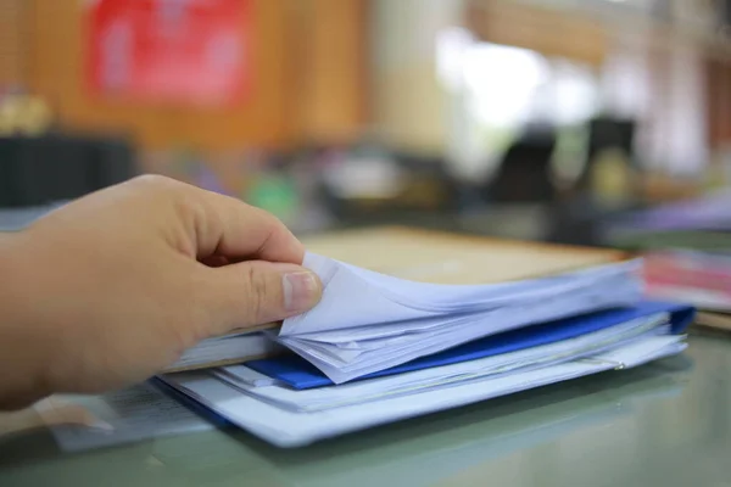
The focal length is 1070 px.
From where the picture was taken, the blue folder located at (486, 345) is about 54.6 centimetres away.
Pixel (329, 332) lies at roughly 50.1 centimetres from the camera.
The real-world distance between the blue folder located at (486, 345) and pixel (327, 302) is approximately 9.5 centimetres.
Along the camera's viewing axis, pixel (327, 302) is 50.2 centimetres out.
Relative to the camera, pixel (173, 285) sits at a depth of 45.7 centimetres.
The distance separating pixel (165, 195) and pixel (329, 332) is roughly 10.0 centimetres.
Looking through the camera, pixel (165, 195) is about 47.3 centimetres away.
